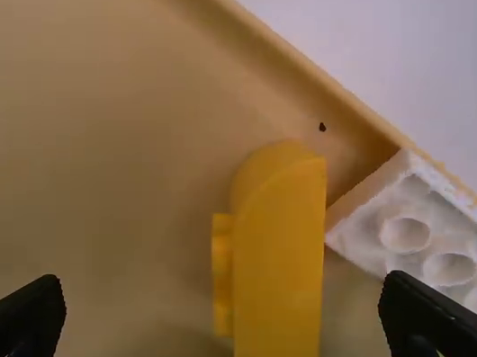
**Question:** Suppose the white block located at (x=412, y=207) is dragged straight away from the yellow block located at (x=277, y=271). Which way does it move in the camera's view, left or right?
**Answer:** right

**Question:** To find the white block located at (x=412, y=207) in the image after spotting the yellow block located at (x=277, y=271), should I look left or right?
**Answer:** right

